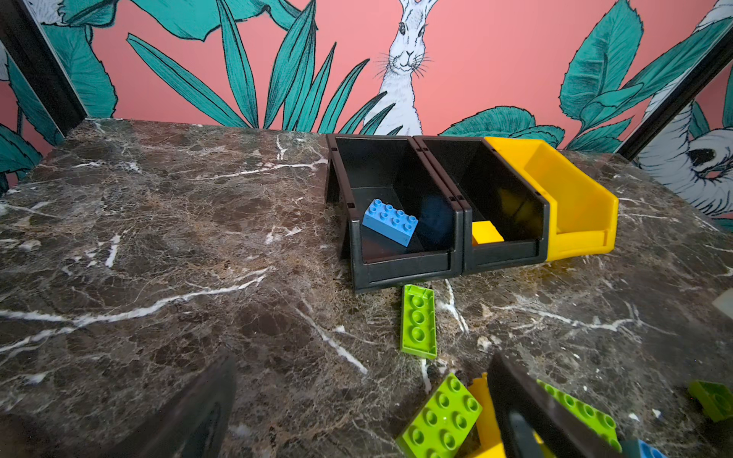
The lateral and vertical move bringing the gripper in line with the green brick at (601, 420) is 20.6 cm right and 15.1 cm down.
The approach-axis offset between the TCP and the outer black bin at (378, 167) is 29.9 cm.
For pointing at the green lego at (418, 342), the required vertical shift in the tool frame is down.
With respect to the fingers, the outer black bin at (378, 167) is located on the right.
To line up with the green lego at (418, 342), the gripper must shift right.
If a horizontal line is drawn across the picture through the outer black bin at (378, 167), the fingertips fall below it.
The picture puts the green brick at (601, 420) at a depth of 21.7 cm.
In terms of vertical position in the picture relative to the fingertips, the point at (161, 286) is further up.
